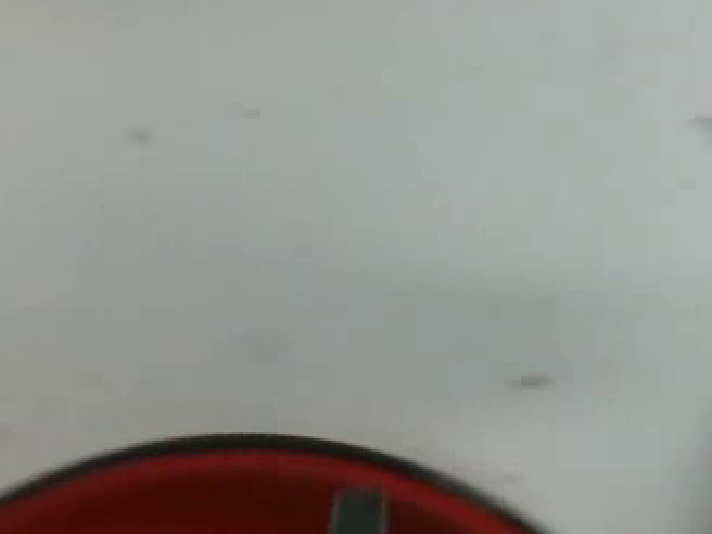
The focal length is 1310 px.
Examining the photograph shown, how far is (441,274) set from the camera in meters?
0.340

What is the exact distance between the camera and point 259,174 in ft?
1.169

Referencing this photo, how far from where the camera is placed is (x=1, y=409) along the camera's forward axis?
35.0 centimetres

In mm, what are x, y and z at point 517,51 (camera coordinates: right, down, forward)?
(44, -58, 353)

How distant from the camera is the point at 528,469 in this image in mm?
322

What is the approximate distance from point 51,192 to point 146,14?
5.7 cm

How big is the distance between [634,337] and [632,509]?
0.043 meters

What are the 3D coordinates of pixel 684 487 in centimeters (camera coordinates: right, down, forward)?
(8.0, 5.4, 31.4)

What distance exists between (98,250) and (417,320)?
8.9 centimetres

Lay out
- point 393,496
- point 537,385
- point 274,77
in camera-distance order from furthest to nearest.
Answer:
1. point 274,77
2. point 537,385
3. point 393,496

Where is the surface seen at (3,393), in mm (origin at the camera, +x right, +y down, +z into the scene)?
(-91, 33, 351)

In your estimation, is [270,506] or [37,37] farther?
[37,37]

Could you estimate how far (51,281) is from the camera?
0.358 m

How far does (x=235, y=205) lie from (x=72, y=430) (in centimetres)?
7.2

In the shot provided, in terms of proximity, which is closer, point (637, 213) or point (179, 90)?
point (637, 213)

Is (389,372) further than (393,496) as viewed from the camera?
Yes

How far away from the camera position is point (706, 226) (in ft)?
1.085

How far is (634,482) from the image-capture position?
1.038 feet

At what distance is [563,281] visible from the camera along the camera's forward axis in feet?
1.094

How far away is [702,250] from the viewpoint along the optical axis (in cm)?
32.9

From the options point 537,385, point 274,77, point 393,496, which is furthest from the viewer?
point 274,77

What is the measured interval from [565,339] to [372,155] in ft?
0.238

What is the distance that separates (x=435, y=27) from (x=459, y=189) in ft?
0.157
